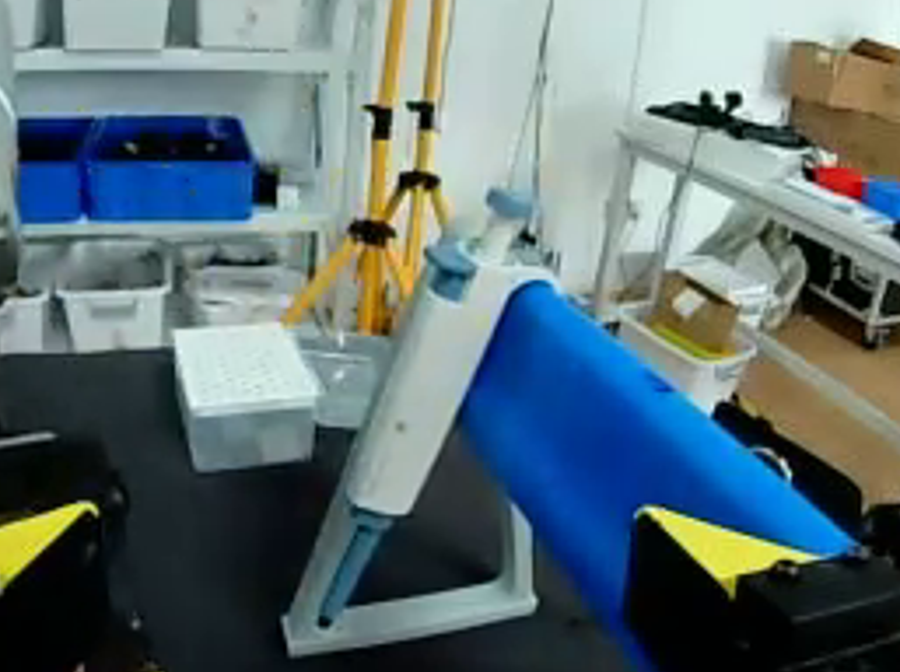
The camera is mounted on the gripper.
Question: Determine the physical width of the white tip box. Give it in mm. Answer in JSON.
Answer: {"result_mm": 111}

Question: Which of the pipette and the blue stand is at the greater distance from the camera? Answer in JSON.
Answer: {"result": "blue stand"}

